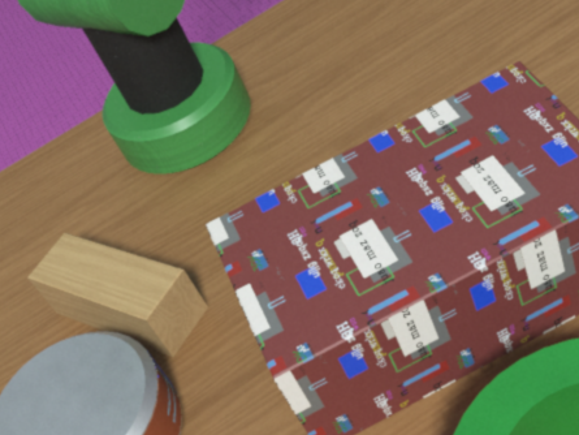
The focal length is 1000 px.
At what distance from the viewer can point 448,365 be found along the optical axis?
42.0cm

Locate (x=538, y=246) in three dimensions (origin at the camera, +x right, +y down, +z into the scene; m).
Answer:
(0.098, 0.012, 0.392)

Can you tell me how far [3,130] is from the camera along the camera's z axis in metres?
1.928

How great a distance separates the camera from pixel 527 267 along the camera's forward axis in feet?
1.307

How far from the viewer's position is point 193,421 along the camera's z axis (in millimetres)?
463

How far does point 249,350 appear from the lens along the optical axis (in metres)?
0.479

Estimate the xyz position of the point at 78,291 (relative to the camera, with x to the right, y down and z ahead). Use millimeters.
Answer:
(-104, 36, 498)

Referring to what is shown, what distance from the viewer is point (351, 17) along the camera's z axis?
24.82 inches

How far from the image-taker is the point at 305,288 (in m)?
0.412

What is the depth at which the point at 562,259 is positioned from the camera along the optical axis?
403 millimetres
